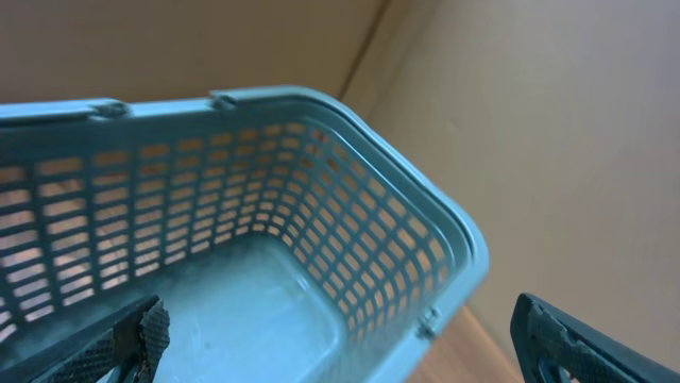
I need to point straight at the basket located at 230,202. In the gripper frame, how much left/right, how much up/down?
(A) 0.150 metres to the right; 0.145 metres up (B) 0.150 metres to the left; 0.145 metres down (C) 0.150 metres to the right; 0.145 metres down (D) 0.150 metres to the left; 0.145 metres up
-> (B)
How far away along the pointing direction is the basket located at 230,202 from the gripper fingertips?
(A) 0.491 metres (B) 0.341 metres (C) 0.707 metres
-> (B)
